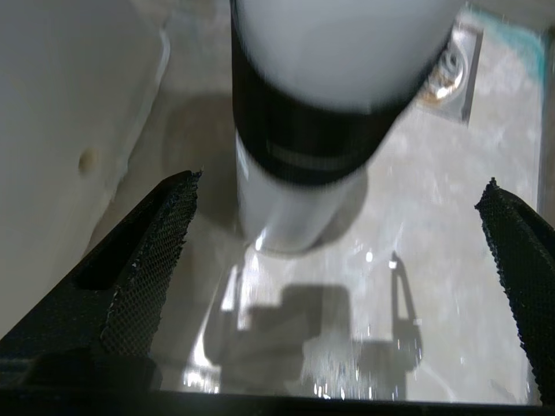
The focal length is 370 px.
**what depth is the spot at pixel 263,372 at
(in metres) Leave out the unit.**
0.209

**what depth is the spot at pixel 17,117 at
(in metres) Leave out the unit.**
0.172

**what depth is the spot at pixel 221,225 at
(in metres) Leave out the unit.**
0.229

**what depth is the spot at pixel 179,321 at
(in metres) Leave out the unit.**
0.213

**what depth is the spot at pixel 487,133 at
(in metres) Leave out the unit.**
0.258

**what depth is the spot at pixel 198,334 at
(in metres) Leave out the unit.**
0.212

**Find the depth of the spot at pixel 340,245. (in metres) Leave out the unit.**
0.230

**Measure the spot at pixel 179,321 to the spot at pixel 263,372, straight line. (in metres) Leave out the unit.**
0.055

